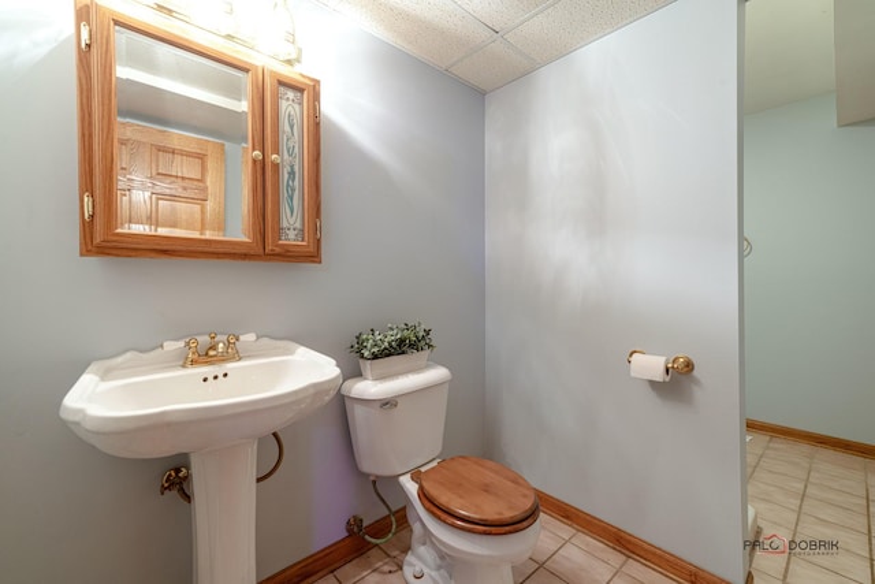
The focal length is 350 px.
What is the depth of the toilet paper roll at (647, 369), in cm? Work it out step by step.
Edges: (629, 366), (669, 371)
True span ≈ 15.5 cm
Apparent span = √((669 − 629)² + (371 − 366)²) = 40 px
Depth = focal length × true span / apparent span = 350 × 15.5 / 40 = 135.6 cm
